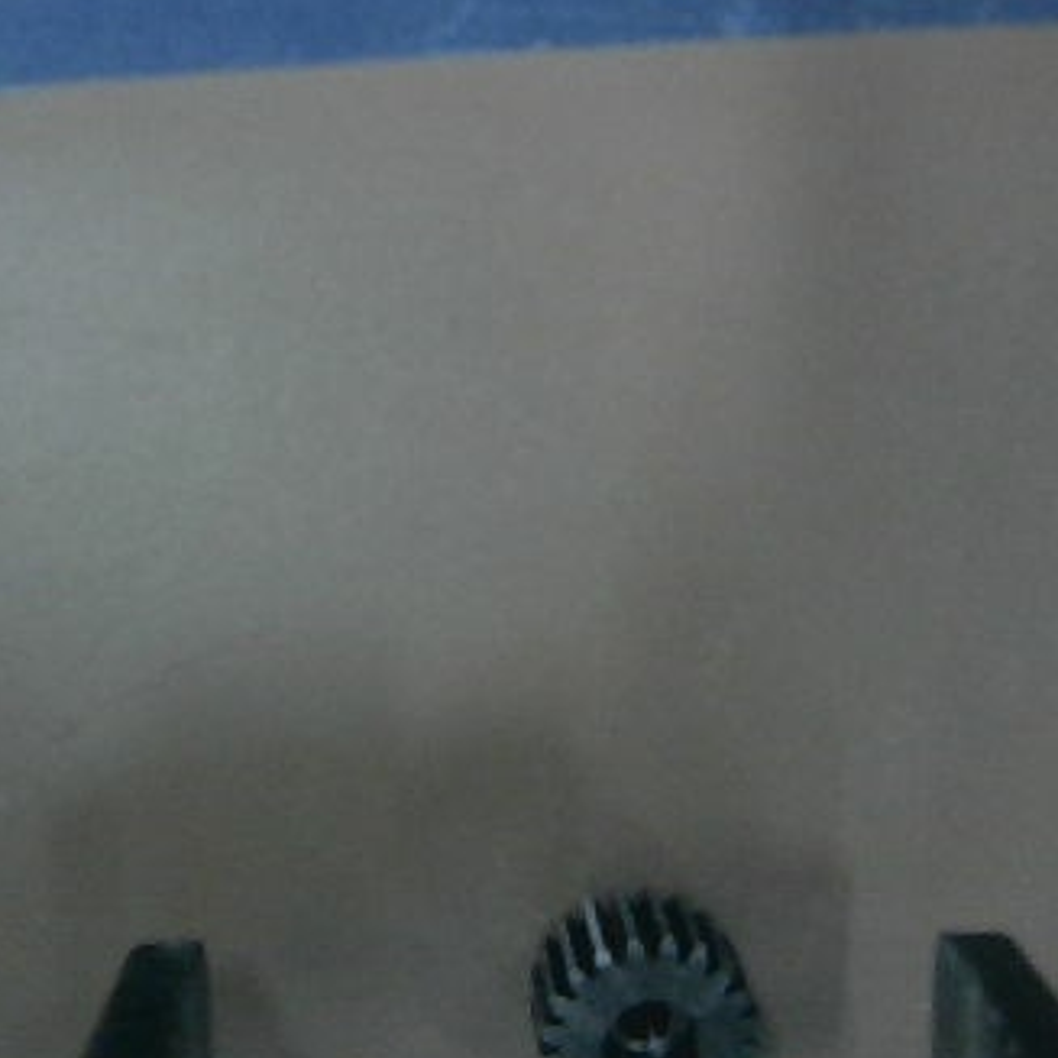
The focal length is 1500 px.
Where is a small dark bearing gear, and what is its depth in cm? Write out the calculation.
Pixel: (645, 1011)
Endpoints: (542, 1046), (741, 980)
Apparent span = sqrt((741 - 542)**2 + (1046 - 980)**2) = 210 px
Actual span ~ 2.1 cm
Distance = focal length * actual span / apparent span = 1500 * 2.1 / 210 = 15.0 cm
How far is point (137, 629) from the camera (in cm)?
14.8
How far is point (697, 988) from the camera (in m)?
0.15
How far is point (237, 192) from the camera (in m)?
0.14
